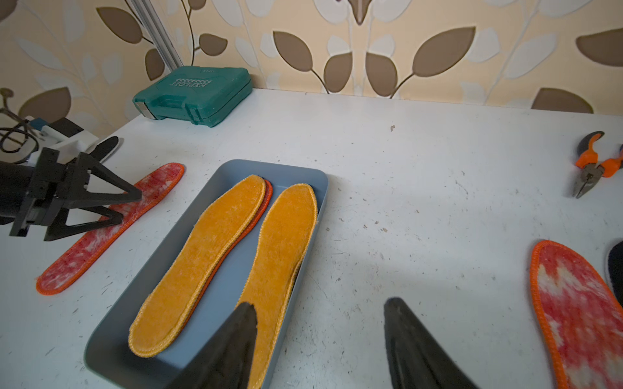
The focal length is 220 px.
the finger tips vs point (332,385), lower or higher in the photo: higher
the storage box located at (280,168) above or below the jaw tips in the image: above
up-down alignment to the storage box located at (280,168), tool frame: down: 37 mm
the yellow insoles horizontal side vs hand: left
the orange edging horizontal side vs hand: left
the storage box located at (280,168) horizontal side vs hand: left
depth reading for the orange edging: 349 mm
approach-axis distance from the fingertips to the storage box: 260 mm
